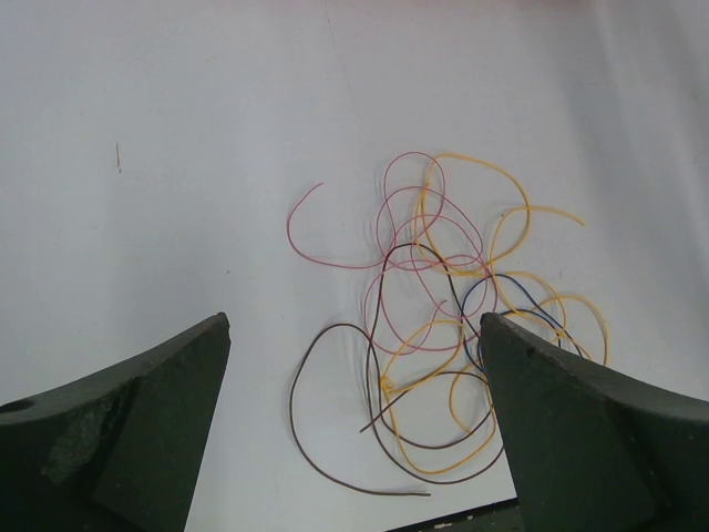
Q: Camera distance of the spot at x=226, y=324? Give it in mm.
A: 148mm
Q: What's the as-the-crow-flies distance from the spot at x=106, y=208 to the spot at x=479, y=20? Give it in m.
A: 0.40m
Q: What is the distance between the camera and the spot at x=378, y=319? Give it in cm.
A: 37cm
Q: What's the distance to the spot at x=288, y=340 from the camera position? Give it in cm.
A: 34cm
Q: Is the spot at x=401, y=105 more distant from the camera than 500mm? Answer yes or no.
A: no
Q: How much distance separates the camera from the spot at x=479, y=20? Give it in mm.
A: 450mm
